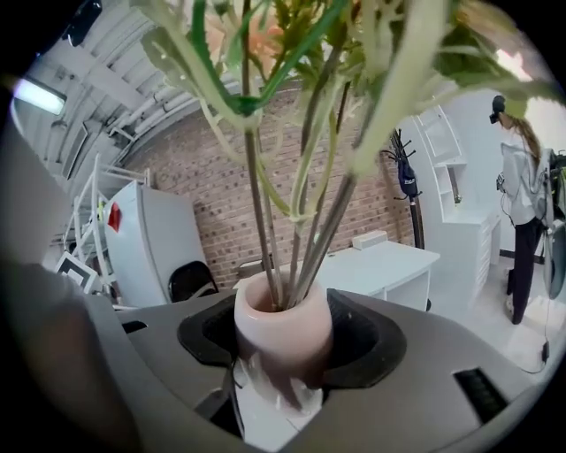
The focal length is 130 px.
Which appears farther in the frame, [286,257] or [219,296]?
[286,257]

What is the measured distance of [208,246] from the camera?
3.560 ft

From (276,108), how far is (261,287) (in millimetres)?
1496

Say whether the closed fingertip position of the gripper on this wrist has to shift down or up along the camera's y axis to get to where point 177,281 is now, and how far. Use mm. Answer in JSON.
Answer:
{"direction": "down", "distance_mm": 278}

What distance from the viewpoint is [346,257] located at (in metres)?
0.89

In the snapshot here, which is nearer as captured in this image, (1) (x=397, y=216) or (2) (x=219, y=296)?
(2) (x=219, y=296)

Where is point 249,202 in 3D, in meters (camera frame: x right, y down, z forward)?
(-0.301, -0.191, 1.068)

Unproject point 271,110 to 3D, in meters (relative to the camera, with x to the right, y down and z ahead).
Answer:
(-0.146, -1.095, 1.034)

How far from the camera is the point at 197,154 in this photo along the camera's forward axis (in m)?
1.06

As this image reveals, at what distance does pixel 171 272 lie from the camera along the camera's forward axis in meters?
0.63

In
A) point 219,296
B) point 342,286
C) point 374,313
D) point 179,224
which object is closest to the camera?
point 374,313

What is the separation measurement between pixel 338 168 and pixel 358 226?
1.733 feet

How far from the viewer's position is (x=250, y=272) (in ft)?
3.15

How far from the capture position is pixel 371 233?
980 millimetres

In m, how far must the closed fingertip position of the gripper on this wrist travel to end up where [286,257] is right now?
0.99

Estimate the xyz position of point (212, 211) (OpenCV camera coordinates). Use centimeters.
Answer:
(-64.1, -11.8, 107.5)

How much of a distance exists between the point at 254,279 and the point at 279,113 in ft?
4.72

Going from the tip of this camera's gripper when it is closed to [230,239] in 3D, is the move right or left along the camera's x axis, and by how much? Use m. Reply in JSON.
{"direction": "left", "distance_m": 0.468}

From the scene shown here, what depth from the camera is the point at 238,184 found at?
1063 mm

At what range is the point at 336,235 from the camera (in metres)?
1.07

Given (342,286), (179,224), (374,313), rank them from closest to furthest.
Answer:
(374,313)
(342,286)
(179,224)

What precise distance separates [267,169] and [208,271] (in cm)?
94.7

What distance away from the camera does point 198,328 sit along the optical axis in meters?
0.04

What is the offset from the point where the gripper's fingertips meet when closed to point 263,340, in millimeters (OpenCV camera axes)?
(-4, 3, -53)

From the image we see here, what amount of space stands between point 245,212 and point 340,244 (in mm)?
839

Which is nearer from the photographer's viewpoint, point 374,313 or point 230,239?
point 374,313

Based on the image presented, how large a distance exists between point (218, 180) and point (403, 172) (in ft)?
4.92
